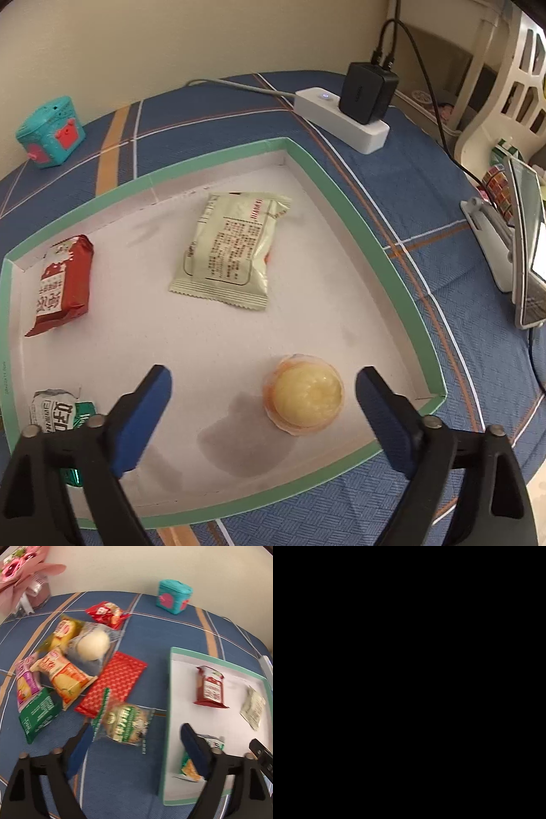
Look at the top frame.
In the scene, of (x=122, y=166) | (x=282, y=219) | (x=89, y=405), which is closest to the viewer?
(x=89, y=405)

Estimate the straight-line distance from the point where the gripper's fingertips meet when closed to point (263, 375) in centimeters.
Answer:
2.3

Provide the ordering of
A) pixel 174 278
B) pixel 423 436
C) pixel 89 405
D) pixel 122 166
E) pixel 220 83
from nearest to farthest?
pixel 423 436, pixel 89 405, pixel 174 278, pixel 122 166, pixel 220 83

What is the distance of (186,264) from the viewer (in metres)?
0.166

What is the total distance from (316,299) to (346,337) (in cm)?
3.2

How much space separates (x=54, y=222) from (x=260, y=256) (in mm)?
181

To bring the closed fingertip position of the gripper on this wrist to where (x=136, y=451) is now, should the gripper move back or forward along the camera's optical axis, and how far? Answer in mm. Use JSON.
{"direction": "back", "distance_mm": 65}

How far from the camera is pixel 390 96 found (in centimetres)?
20.6

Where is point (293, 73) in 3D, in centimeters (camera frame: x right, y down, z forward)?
(4.2, -36.3, 36.6)

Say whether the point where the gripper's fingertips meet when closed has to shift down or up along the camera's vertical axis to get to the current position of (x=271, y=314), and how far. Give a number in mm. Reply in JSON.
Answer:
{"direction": "up", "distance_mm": 21}

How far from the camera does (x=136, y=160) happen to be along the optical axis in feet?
0.752

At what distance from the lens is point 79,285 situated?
0.483ft

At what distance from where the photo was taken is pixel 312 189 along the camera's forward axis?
204 mm

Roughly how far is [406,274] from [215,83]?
399mm

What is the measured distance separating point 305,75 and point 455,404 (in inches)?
20.30

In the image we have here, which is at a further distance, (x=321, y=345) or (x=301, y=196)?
(x=301, y=196)

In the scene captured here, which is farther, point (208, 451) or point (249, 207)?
point (249, 207)

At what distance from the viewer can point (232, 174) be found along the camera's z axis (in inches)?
8.46

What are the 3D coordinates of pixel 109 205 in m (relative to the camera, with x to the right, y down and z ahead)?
(-0.136, -0.060, 0.181)

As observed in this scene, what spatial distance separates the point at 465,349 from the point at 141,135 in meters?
0.392

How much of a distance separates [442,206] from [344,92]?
0.513ft

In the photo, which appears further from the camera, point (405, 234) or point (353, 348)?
point (405, 234)

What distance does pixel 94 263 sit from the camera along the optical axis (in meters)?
0.174

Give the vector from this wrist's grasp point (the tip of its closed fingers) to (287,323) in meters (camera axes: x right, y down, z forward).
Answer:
(0.014, -0.017, 0.035)

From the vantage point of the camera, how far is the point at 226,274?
0.158 metres

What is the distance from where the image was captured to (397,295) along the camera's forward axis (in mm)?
149

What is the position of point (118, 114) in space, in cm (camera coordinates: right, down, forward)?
(-24.0, -26.3, 30.1)
